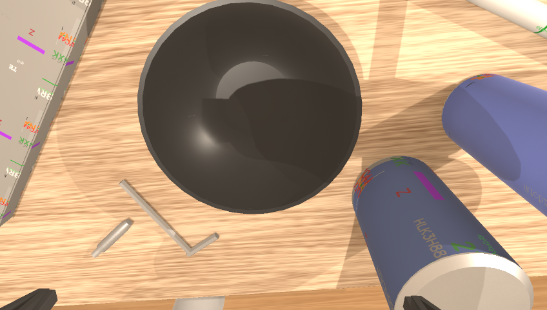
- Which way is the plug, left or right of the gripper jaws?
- Left.
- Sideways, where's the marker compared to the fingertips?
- 16.1 centimetres right.
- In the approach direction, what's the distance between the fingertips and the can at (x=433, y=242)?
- 6.5 centimetres.
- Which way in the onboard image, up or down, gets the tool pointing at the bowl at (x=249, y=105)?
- Up.
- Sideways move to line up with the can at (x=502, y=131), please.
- 13.1 centimetres right.
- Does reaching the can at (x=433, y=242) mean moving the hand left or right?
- Right.
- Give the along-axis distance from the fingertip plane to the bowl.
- 16.7 centimetres.
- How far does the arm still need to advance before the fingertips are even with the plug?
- 16.8 centimetres.
